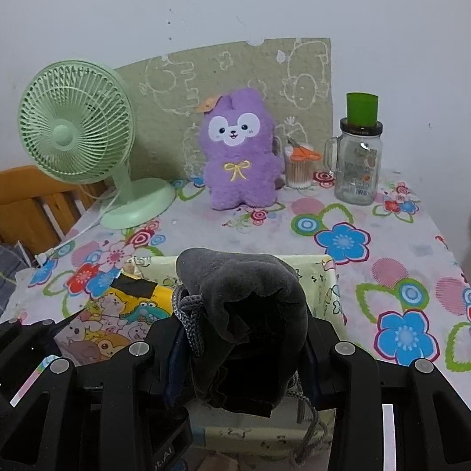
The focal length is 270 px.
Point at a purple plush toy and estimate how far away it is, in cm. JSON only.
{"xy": [242, 170], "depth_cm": 44.3}
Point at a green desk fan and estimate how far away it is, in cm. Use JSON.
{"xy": [76, 115], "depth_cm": 31.2}
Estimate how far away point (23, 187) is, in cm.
64.0
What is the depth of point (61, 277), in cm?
38.7
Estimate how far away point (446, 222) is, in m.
0.586
